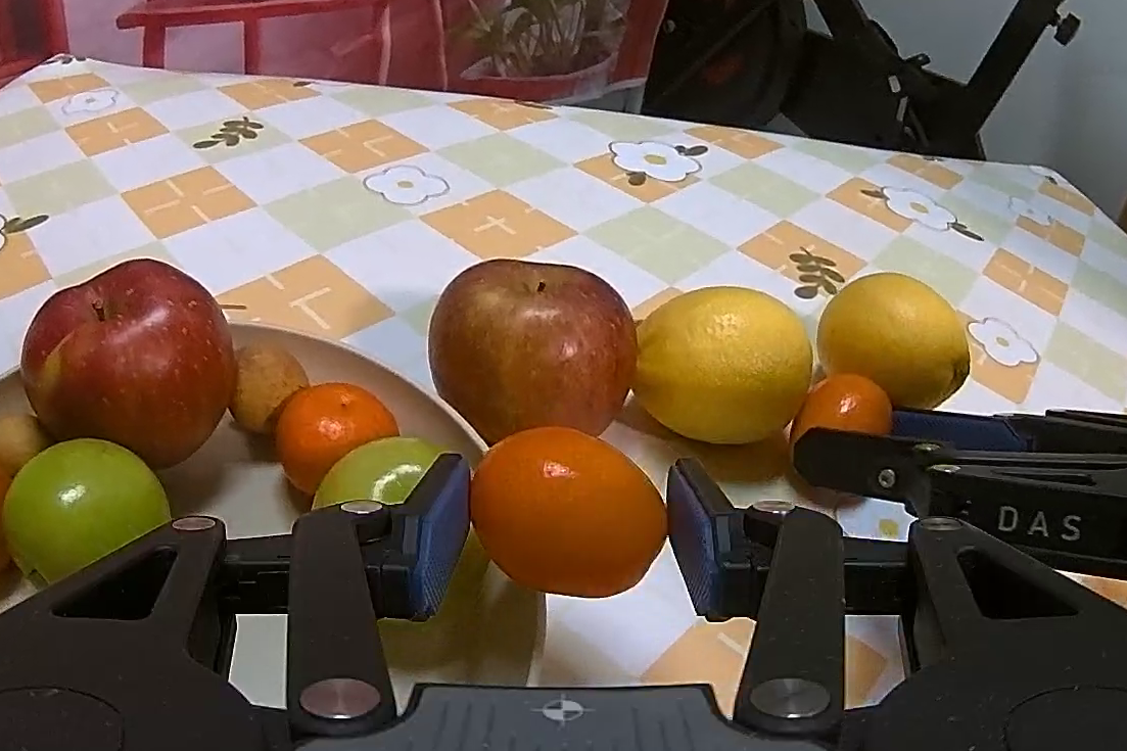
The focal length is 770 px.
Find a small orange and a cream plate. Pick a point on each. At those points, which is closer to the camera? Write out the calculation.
Small orange: pixel (565, 513), depth ~ 13.7 cm
Cream plate: pixel (485, 632), depth ~ 17.7 cm
Compare the depths: 13.7 < 17.7
Closer: small orange
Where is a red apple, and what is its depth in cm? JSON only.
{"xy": [128, 357], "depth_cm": 17.7}
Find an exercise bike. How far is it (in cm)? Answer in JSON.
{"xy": [741, 56], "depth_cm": 135.6}
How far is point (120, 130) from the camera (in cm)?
39.5
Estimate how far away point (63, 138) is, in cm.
38.1
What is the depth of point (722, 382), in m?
0.240
